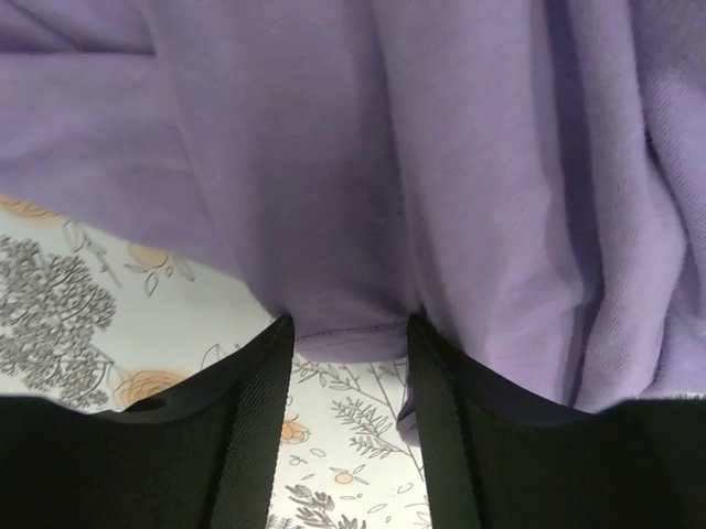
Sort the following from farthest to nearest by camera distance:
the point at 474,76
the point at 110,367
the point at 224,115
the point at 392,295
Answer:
the point at 110,367, the point at 392,295, the point at 224,115, the point at 474,76

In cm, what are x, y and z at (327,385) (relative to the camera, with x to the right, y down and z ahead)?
(-1.1, 4.9, 18.3)

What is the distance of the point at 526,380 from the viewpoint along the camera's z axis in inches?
5.45

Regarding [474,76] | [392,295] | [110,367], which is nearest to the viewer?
[474,76]

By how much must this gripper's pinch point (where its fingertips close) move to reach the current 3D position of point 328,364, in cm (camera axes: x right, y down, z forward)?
(-0.9, 2.0, 2.8)

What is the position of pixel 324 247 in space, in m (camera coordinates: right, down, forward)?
(-0.008, -0.007, 0.128)

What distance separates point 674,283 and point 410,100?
0.09m

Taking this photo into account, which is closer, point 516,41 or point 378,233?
point 516,41

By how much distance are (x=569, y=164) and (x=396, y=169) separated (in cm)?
4.1

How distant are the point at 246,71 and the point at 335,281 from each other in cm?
6.4

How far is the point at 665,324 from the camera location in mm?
126

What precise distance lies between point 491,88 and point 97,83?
91 millimetres

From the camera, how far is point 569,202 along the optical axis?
0.351ft

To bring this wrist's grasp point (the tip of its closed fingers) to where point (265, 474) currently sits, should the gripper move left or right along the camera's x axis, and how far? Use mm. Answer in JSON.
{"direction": "left", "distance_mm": 20}

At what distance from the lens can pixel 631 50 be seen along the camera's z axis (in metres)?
0.08

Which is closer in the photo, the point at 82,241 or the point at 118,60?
the point at 118,60

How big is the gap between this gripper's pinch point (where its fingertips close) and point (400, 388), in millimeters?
53

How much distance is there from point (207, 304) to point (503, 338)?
10.3 centimetres

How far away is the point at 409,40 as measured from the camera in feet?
0.27

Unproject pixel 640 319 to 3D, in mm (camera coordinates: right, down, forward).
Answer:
(74, 13, 111)

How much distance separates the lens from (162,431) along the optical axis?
0.05 m

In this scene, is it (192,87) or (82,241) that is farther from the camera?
(82,241)

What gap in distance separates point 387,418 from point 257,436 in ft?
0.36

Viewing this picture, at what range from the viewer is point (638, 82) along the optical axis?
0.09 m

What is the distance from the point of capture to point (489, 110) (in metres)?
0.09

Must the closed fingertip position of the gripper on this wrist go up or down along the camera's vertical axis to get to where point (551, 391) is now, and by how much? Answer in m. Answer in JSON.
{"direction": "down", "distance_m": 0.021}

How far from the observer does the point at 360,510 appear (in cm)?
24.1
